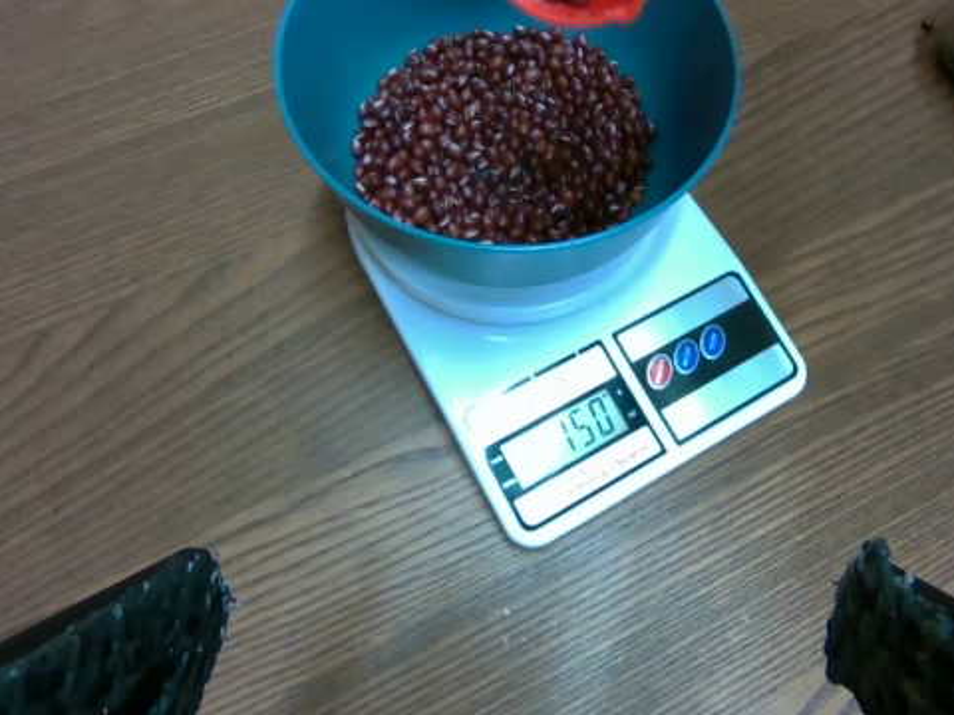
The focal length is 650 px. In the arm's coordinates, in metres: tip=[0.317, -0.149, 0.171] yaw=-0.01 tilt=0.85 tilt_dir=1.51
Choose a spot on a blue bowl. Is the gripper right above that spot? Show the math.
Blue bowl: pixel (346, 40)
Where the gripper would land: (513, 612)
Error right in the image ≈ -0.073 m
Error up in the image ≈ 0.211 m
Image right, in the arm's axes = (cos(yaw), sin(yaw)) = (cos(-0.01), sin(-0.01)) = (1.000, -0.010)
Image up, in the arm's axes = (-sin(yaw), cos(yaw)) = (0.010, 1.000)
Move = error right * image right + error up * image up = -0.073 * (1.000, -0.010) + 0.211 * (0.010, 1.000) = (-0.071, 0.212) m
Goal = tip + move = (0.317, -0.149) + (-0.071, 0.212) = (0.246, 0.063) m
Distance to move = sqrt((-0.071)^2 + 0.212^2) = 0.224 m
Lined up (within 0.02 m)? 0.224 >= 0.02, so no
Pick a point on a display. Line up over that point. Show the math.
Display: pixel (589, 424)
Where the gripper would land: (513, 612)
Error right in the image ≈ 0.030 m
Error up in the image ≈ 0.073 m
Image right, in the arm's axes = (cos(yaw), sin(yaw)) = (cos(-0.01), sin(-0.01)) = (1.000, -0.010)
Image up, in the arm's axes = (-sin(yaw), cos(yaw)) = (0.010, 1.000)
Move = error right * image right + error up * image up = 0.030 * (1.000, -0.010) + 0.073 * (0.010, 1.000) = (0.031, 0.073) m
Goal = tip + move = (0.317, -0.149) + (0.031, 0.073) = (0.348, -0.076) m
Distance to move = sqrt(0.031^2 + 0.073^2) = 0.079 m
Lined up before moving (within 0.02 m)? 0.079 >= 0.02, so no
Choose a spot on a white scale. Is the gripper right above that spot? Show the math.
White scale: pixel (599, 370)
Where the gripper would land: (513, 612)
Error right in the image ≈ 0.034 m
Error up in the image ≈ 0.095 m
Image right, in the arm's axes = (cos(yaw), sin(yaw)) = (cos(-0.01), sin(-0.01)) = (1.000, -0.010)
Image up, in the arm's axes = (-sin(yaw), cos(yaw)) = (0.010, 1.000)
Move = error right * image right + error up * image up = 0.034 * (1.000, -0.010) + 0.095 * (0.010, 1.000) = (0.035, 0.095) m
Goal = tip + move = (0.317, -0.149) + (0.035, 0.095) = (0.352, -0.054) m
Distance to move = sqrt(0.035^2 + 0.095^2) = 0.101 m
Lined up (within 0.02 m)? 0.101 >= 0.02, so no
